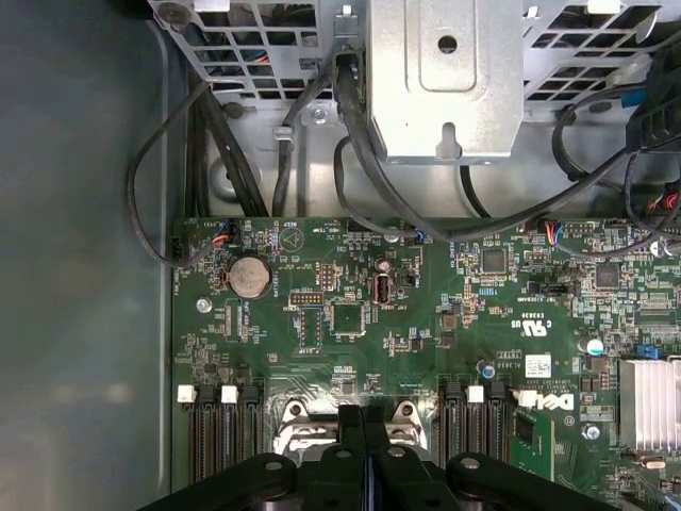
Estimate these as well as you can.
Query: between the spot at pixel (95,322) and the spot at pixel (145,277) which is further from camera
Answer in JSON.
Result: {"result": "spot at pixel (145,277)"}
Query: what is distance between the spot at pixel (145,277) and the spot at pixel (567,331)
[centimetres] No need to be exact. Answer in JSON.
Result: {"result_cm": 21}
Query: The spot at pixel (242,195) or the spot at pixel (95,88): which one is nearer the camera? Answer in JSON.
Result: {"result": "spot at pixel (95,88)"}
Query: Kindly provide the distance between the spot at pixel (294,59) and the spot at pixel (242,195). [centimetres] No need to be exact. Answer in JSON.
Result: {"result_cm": 8}
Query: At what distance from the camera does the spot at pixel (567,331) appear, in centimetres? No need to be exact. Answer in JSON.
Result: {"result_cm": 21}
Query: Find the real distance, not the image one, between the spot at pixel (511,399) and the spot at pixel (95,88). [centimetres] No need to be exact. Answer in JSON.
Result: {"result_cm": 22}
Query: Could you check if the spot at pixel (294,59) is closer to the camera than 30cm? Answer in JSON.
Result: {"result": true}
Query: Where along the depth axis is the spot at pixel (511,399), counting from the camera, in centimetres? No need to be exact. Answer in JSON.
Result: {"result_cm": 20}
